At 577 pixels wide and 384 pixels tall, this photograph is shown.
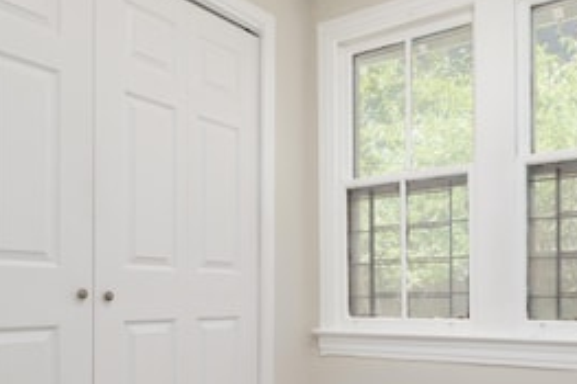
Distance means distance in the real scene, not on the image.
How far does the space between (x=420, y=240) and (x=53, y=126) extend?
155 centimetres

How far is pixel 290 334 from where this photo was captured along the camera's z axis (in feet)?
9.58

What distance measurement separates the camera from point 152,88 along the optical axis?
8.23ft

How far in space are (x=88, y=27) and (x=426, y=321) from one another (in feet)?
5.77

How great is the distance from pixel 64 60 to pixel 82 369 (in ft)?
3.41

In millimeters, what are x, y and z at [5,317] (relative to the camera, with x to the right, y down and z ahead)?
(-851, 403, 1961)

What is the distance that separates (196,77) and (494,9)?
1.27 metres

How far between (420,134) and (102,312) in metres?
1.57

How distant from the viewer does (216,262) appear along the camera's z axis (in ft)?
8.66

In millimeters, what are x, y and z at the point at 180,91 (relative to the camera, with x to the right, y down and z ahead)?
(-403, -376, 2606)

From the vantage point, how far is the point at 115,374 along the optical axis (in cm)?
222

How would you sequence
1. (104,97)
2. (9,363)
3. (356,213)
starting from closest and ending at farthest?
(9,363) < (104,97) < (356,213)

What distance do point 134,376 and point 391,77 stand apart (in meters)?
1.80

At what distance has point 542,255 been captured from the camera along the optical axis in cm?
234

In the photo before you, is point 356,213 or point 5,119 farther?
point 356,213

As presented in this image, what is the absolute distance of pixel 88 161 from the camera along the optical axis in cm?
225

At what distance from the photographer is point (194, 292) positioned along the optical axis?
252 centimetres

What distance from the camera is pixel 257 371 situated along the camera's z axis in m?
2.74

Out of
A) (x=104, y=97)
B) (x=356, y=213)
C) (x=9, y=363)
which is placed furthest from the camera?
(x=356, y=213)

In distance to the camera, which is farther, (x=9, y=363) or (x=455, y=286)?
(x=455, y=286)

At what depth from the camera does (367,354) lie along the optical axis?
2776 mm

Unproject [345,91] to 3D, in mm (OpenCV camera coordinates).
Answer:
(310, -481, 3126)

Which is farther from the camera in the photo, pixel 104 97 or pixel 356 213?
pixel 356 213
